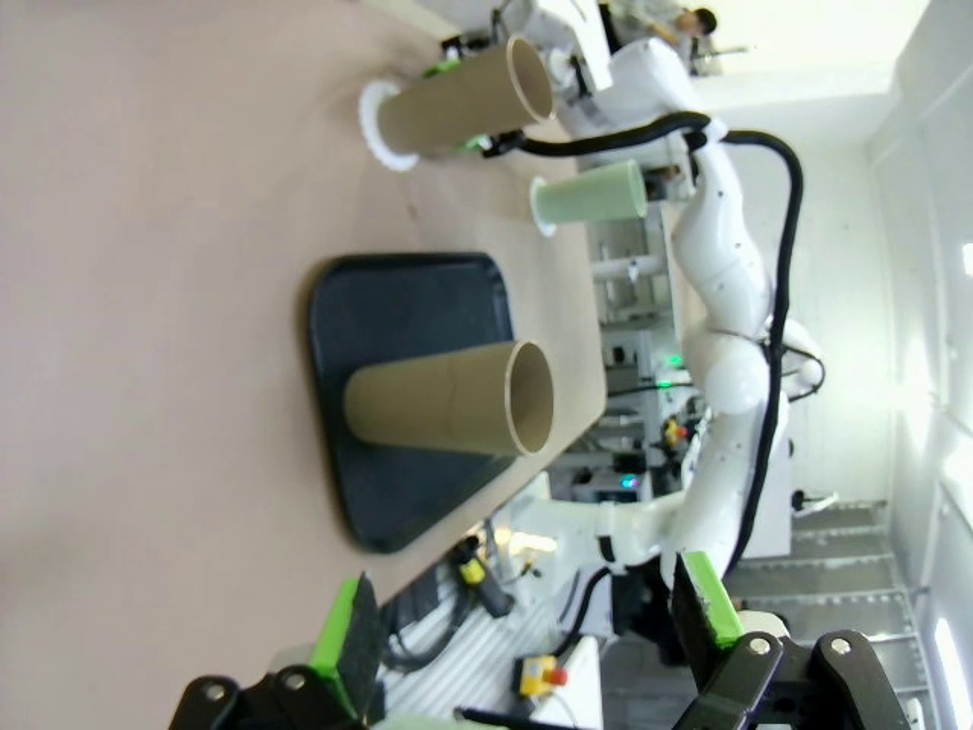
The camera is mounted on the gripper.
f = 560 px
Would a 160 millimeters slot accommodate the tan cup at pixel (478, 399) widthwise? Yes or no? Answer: yes
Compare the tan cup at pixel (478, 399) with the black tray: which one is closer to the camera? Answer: Going with the tan cup.
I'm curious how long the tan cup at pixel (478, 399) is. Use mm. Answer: Estimated 169 millimeters.
